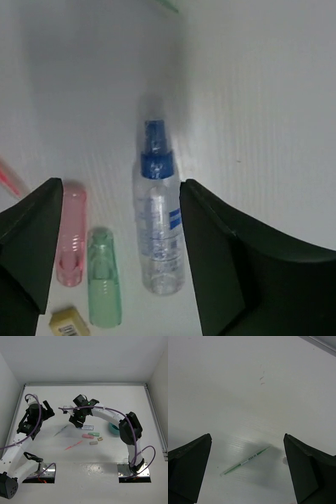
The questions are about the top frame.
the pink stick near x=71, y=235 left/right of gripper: left
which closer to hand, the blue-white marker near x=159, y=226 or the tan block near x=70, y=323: the blue-white marker
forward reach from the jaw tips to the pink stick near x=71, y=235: 27 millimeters
